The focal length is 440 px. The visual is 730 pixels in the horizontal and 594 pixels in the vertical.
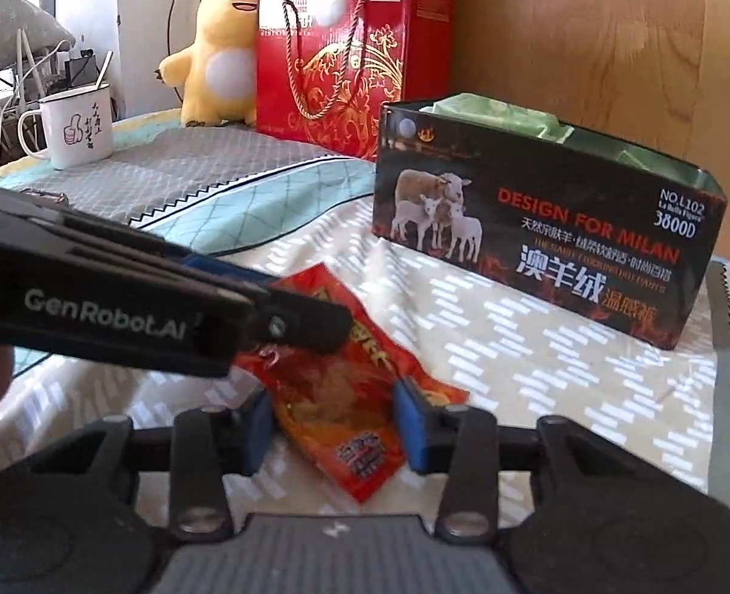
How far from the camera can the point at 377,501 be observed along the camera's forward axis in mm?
132

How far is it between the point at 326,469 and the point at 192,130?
19.11 inches

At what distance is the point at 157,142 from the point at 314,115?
195 mm

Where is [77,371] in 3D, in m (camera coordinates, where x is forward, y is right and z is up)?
(0.151, -0.113, -0.030)

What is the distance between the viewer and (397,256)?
0.266 meters

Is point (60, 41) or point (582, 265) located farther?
point (60, 41)

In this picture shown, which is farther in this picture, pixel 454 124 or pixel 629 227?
pixel 454 124

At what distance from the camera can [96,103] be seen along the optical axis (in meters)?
0.395

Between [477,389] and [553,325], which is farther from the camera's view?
[553,325]

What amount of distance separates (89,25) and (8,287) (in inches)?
35.94

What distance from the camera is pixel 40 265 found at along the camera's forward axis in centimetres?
6.2

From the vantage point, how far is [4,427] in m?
0.125

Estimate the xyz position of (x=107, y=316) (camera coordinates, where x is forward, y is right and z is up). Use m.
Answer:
(0.075, -0.048, -0.004)

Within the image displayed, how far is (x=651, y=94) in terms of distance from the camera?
0.339 metres

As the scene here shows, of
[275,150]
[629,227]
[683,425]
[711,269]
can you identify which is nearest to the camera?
[683,425]

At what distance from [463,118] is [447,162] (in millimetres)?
29

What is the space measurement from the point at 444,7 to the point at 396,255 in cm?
31.2

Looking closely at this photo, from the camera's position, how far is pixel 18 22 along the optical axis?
50.2 cm

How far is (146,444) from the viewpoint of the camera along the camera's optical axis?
8.2cm

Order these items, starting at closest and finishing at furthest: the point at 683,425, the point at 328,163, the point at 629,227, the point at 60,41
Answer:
the point at 683,425 < the point at 629,227 < the point at 328,163 < the point at 60,41

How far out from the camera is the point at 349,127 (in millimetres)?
447

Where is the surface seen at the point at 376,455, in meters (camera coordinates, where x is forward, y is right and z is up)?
(0.139, 0.004, -0.051)

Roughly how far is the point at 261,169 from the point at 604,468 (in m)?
0.370
